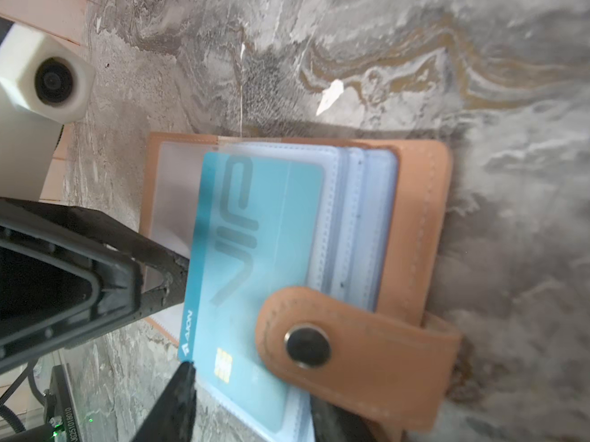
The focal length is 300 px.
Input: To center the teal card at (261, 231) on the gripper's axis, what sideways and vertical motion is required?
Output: right 0.1 centimeters; up 3.6 centimeters
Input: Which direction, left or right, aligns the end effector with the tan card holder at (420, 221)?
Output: right
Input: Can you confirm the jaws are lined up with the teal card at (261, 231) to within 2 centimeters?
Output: no
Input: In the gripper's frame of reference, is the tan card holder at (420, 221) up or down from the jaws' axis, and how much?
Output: up 5.0 centimeters
